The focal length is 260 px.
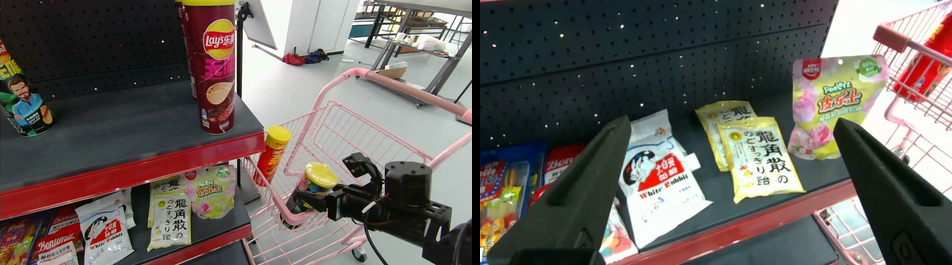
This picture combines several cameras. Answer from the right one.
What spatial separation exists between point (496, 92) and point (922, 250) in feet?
1.943

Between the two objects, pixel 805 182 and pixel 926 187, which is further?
pixel 805 182

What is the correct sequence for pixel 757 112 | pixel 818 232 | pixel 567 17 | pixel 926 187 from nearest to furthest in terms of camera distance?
pixel 926 187, pixel 567 17, pixel 757 112, pixel 818 232

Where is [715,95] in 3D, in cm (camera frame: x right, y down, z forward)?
(-0.3, -8.7, 63.4)

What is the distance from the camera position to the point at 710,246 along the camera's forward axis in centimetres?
45.4

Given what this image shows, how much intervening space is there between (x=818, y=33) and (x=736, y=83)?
0.743 ft

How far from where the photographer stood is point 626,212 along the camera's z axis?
0.442 meters

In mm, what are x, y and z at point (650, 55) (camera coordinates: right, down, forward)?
(-129, -149, 514)

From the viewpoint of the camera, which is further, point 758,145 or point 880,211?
point 758,145

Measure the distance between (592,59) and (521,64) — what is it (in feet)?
0.365

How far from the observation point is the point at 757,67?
62.4 cm

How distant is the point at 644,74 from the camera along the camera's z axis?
53.5cm

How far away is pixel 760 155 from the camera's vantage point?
0.518 m

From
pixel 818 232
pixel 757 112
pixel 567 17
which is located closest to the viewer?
pixel 567 17

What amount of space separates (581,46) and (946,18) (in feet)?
2.062

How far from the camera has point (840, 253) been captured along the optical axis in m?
0.795

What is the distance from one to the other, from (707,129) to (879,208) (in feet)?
1.616

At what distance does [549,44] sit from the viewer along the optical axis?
0.438 metres

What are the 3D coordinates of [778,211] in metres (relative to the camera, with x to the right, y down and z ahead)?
(0.114, 0.145, 0.479)

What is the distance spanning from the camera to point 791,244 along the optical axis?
814 mm

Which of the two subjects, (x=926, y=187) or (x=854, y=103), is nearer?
(x=926, y=187)

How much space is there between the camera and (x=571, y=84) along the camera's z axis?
49.4 centimetres

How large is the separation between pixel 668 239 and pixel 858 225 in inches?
31.36
